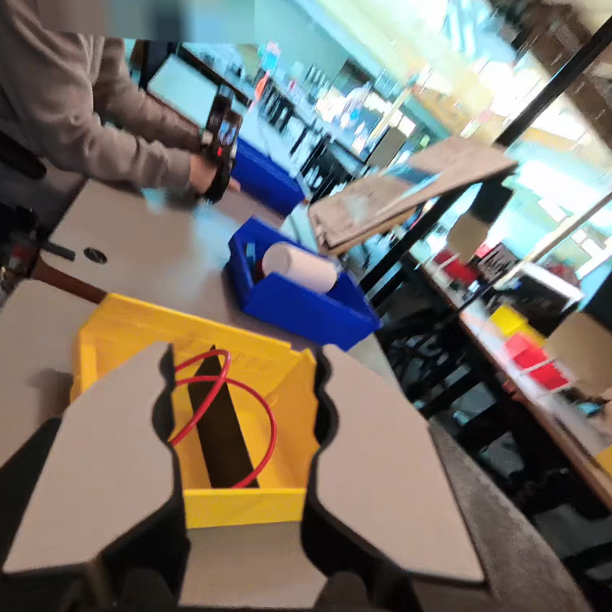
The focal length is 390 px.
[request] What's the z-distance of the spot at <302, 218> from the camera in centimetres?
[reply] approximately 153 centimetres
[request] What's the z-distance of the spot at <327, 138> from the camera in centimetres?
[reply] approximately 485 centimetres
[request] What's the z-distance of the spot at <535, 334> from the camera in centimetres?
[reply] approximately 241 centimetres
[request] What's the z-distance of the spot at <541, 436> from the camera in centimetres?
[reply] approximately 179 centimetres
